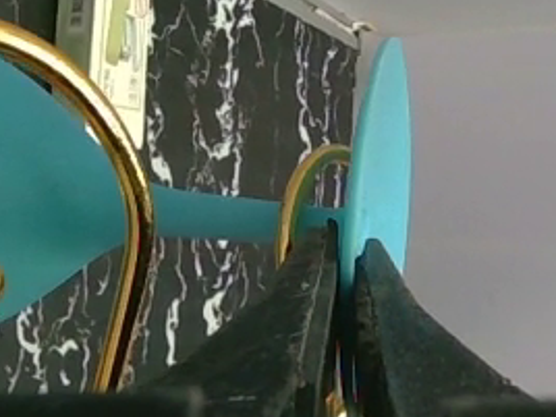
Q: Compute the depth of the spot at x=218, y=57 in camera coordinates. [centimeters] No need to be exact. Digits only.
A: 69
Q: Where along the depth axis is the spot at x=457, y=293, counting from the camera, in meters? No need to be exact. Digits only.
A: 0.88
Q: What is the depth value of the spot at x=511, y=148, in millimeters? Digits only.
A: 865
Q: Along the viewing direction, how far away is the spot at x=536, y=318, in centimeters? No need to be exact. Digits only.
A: 83
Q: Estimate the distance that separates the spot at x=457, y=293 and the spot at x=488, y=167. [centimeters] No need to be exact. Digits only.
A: 14
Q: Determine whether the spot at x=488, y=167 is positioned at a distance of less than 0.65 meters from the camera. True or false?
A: false
